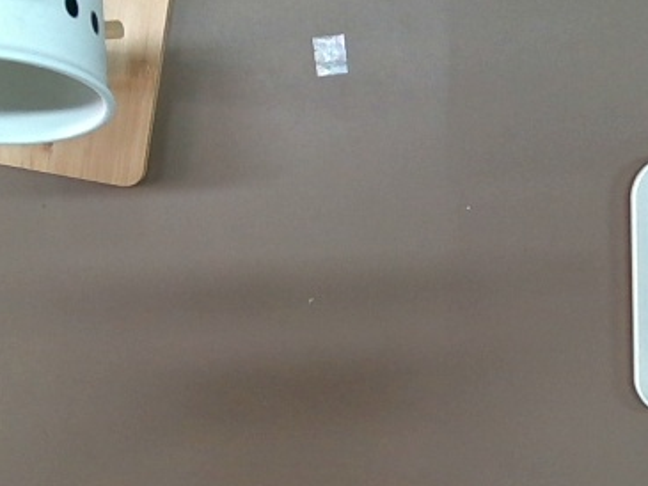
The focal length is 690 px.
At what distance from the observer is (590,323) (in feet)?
1.868

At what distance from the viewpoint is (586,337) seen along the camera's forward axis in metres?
0.571

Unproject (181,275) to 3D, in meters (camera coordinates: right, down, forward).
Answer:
(-0.114, 0.026, 0.553)

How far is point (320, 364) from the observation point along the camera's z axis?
0.566m

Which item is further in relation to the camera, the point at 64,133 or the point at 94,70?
the point at 64,133

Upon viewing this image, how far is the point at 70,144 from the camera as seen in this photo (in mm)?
526

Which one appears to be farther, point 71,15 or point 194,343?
point 194,343

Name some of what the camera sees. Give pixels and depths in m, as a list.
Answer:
- small white scrap [329,54]: 0.535 m

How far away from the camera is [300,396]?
1.865ft

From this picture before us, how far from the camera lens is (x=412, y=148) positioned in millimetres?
546

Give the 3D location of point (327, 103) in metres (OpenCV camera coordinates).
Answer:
(0.003, -0.109, 0.540)

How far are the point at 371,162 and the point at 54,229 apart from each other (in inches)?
10.12

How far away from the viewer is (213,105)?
53.7cm

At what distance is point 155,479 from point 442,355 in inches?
10.32

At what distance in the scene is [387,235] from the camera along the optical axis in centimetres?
55.4

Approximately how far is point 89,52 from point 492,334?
1.331ft

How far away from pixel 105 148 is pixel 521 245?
337 millimetres

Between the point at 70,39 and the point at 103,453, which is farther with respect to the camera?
the point at 103,453
